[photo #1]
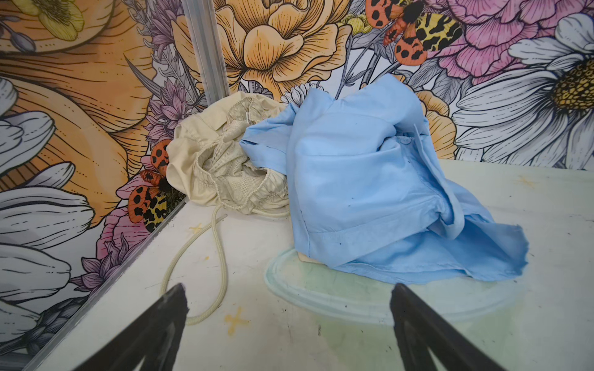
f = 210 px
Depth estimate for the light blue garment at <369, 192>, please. 21.3 cm.
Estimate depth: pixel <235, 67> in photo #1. 44.1 cm.
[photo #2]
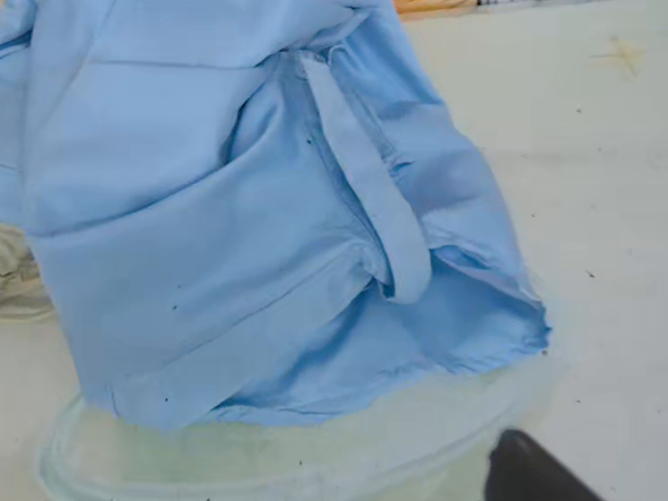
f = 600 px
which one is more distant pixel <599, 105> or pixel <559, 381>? Pixel <599, 105>.
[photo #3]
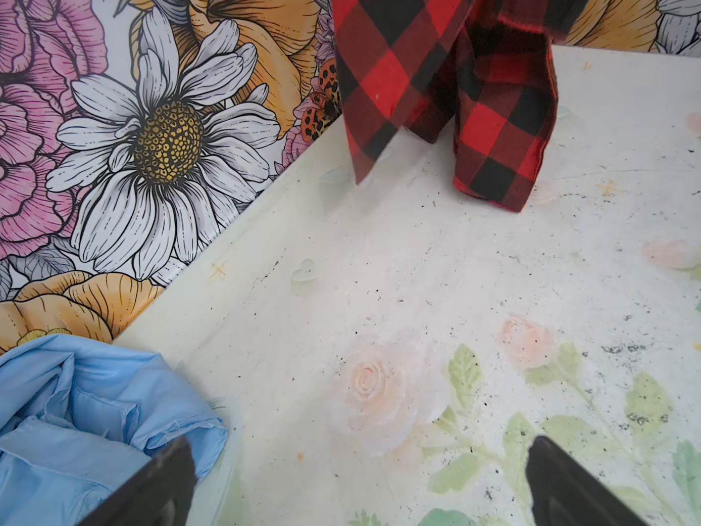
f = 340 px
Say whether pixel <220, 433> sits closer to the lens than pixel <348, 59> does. No.
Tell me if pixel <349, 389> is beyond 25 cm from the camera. Yes.
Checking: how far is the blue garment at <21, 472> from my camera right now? 28.9 cm.
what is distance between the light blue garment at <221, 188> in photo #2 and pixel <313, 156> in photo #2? 5.2 cm.
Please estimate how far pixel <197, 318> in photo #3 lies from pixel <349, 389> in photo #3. 23.4 cm.
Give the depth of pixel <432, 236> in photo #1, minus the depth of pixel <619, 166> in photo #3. -14.8 cm.
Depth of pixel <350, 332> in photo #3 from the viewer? 37.0 cm.
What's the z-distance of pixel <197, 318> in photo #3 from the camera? 45.1 cm.
